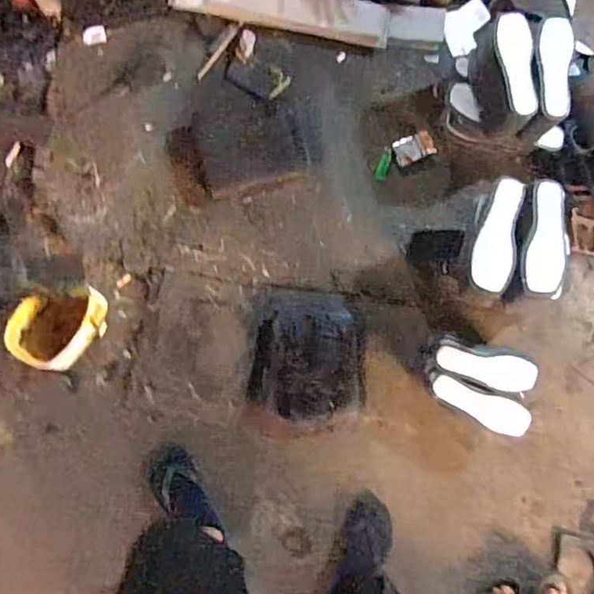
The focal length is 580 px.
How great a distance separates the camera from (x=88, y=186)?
141.2 centimetres

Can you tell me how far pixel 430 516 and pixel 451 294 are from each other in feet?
1.715

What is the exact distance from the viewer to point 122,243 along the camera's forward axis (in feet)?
4.575

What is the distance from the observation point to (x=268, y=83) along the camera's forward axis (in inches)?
56.86

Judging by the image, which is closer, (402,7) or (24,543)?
(24,543)

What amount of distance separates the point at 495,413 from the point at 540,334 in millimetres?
300

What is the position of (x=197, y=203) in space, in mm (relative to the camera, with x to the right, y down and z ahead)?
(-240, -227, 1417)

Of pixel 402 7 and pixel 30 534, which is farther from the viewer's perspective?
pixel 402 7

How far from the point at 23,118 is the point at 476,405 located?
1256 millimetres

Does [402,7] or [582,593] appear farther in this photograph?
[402,7]

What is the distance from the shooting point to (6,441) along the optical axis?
1332 mm

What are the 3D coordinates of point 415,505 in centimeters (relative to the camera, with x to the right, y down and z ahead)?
(28.1, 48.9, 136.0)

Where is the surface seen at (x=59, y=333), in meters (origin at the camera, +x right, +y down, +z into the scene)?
(-0.507, 0.076, 1.280)

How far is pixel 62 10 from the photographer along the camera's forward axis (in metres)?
1.439

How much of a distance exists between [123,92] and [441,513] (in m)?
1.278

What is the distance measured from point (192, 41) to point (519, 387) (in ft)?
3.729

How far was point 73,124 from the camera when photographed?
1.429 m

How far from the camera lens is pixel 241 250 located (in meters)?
1.400

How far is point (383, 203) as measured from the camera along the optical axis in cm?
144.3

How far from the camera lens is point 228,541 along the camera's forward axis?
1307mm

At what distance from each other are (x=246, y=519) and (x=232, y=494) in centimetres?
6.3
